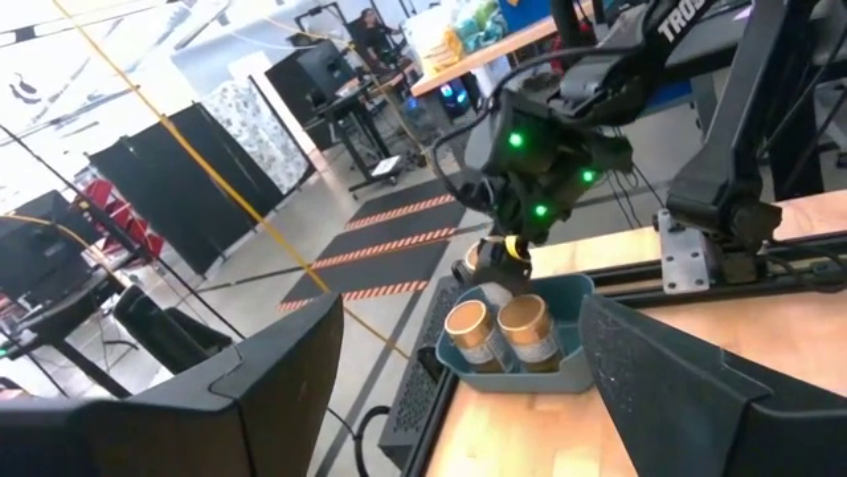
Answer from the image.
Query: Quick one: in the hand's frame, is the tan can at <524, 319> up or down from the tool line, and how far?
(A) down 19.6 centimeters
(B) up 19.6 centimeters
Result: A
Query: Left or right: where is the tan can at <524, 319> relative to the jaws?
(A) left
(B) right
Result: B
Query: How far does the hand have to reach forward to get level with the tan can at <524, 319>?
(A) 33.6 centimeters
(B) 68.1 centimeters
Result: A
